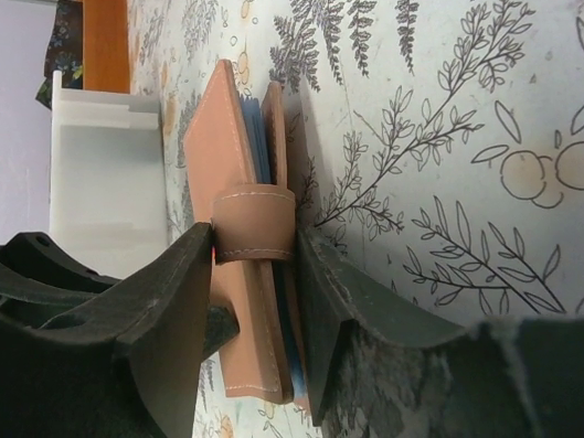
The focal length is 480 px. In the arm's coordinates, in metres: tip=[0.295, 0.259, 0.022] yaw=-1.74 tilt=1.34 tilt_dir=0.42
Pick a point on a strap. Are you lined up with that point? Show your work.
Strap: pixel (255, 206)
Where the gripper would land, going straight down: (252, 237)
Error right in the image ≈ 0.012 m
Error up in the image ≈ 0.009 m
Image right, in the arm's axes = (cos(yaw), sin(yaw)) = (cos(-1.74), sin(-1.74)) = (-0.168, -0.986)
Image up, in the arm's axes = (-sin(yaw), cos(yaw)) = (0.986, -0.168)
Move = error right × image right + error up × image up = 0.012 × (-0.168, -0.986) + 0.009 × (0.986, -0.168) = (0.007, -0.013) m
Target = tip + move = (0.295, 0.259) + (0.007, -0.013) = (0.302, 0.246) m
Distance to move = √(0.007² + (-0.013)²) = 0.015 m
Lined up (within 0.02 m)? 0.015 < 0.02, so yes
